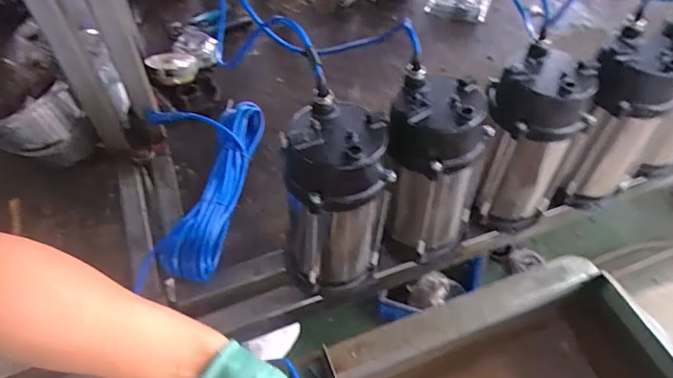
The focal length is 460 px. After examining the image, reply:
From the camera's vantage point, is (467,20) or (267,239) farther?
(467,20)

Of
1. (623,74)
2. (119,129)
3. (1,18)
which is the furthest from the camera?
(1,18)

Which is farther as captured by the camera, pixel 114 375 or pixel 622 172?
pixel 622 172

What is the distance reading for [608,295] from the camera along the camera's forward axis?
663 millimetres

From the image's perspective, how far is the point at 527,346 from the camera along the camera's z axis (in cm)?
69.9

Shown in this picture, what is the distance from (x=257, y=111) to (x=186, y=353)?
1.606 ft

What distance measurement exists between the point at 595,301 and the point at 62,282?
0.671m

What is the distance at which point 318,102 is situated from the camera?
0.519 m

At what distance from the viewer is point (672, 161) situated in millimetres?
769

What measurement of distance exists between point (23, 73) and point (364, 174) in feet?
2.258

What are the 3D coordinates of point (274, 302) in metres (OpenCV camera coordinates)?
(-0.087, 0.159, 0.648)

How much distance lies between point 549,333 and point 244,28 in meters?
0.885

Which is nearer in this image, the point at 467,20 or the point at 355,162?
the point at 355,162

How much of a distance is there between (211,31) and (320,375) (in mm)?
788

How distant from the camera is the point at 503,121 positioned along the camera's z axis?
2.050 ft

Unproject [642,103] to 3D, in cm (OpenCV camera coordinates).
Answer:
(39.4, -11.0, 59.6)

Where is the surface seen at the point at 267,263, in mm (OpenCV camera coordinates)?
(-105, 113, 700)

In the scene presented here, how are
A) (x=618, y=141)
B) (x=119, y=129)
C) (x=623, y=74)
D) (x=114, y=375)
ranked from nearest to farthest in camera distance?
(x=114, y=375)
(x=623, y=74)
(x=618, y=141)
(x=119, y=129)

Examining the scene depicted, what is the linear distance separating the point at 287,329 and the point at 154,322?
2.570 ft

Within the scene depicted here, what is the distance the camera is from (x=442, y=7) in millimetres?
1095

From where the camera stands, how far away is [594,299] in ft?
2.195

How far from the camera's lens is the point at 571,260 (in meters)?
0.685

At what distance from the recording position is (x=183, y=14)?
1113 mm
